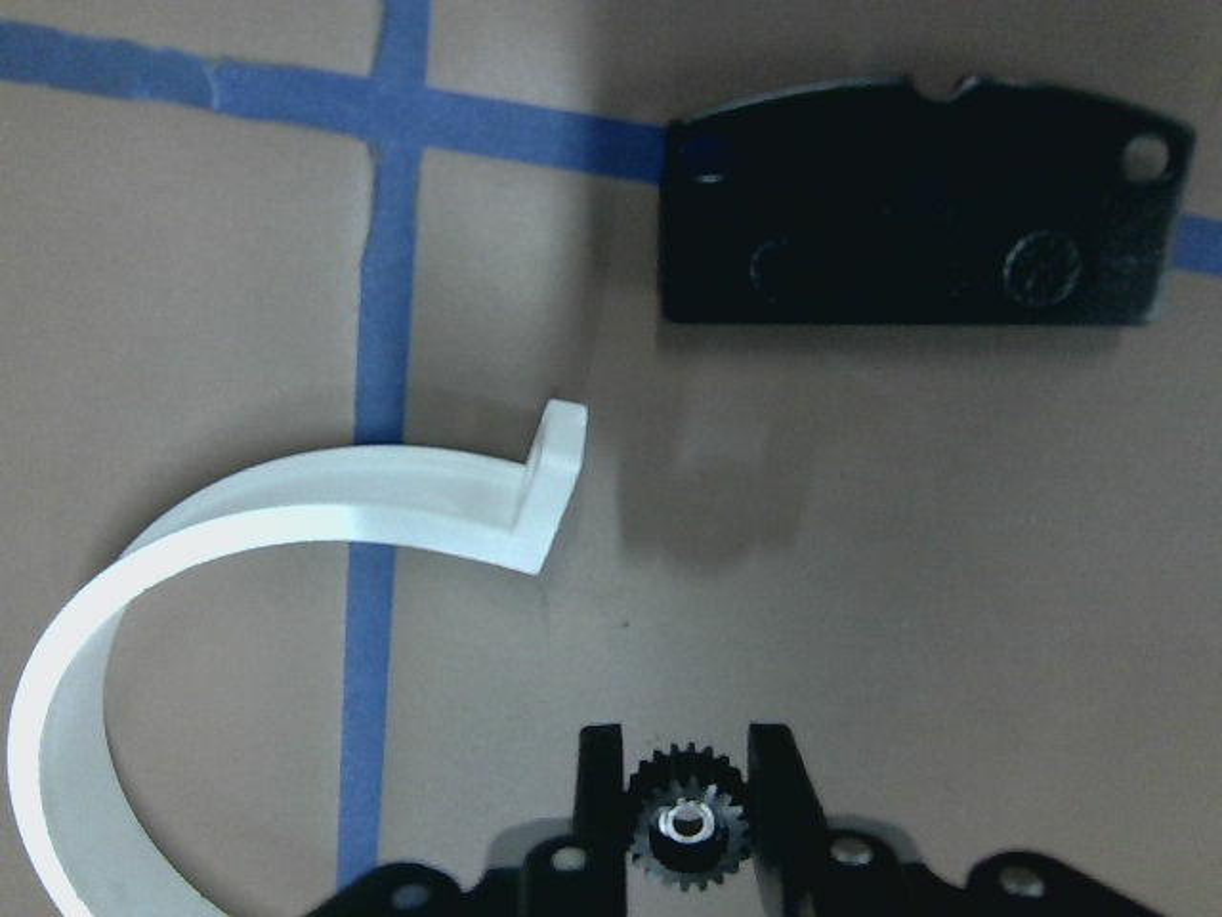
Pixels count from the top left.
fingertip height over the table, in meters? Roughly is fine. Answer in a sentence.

To bring its tips level with the table, the hand must descend 0.04 meters.

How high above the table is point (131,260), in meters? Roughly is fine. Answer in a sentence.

Measured up from the table, point (131,260) is at 0.00 meters.

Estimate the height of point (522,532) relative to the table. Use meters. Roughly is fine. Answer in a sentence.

Relative to the table, the height of point (522,532) is 0.03 meters.

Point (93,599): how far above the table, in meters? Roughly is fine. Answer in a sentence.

Relative to the table, the height of point (93,599) is 0.02 meters.

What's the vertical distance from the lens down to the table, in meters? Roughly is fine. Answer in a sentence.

The camera is 0.17 meters above the table.

